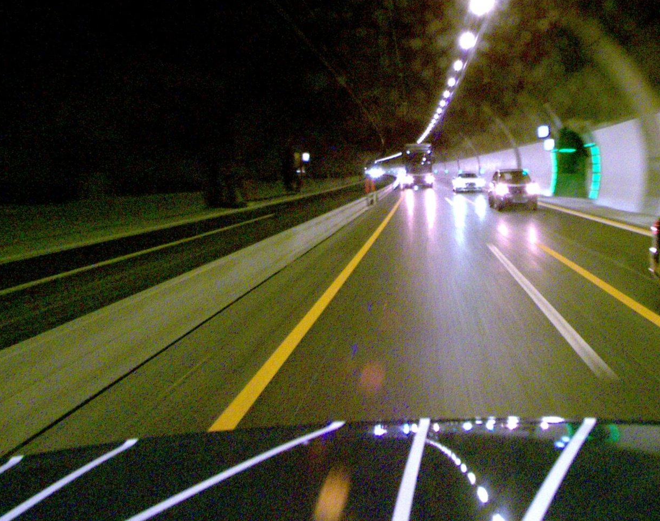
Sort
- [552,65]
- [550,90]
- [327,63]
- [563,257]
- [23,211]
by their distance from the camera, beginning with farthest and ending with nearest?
[327,63] → [550,90] → [552,65] → [23,211] → [563,257]

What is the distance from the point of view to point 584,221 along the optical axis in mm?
13847

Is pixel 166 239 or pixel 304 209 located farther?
pixel 304 209

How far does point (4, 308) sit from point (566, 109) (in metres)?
18.9

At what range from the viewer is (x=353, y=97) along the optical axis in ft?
121

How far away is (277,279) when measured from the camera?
805 centimetres

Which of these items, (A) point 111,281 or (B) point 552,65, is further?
(B) point 552,65

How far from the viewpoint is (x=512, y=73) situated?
810 inches

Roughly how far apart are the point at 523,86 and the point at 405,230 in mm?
12573

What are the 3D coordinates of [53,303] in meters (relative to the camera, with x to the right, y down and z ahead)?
(-3.63, 0.50, 7.76)

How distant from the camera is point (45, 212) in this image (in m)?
14.2

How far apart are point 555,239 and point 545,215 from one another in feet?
17.9

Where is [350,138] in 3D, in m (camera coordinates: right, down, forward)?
(2.65, -14.31, 56.81)

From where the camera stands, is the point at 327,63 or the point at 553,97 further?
the point at 327,63

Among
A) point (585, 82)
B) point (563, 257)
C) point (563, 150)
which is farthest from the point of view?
point (563, 150)

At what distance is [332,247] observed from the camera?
11.3 meters

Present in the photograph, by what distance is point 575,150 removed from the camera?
22.0 meters

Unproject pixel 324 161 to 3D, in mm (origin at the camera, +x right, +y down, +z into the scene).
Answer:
(-318, -9987, 49568)

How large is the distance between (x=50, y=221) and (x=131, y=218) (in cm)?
336

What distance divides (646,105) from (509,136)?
2067cm

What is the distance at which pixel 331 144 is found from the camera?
49.5 meters

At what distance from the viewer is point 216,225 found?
57.8 ft

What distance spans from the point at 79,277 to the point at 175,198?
11.3 m
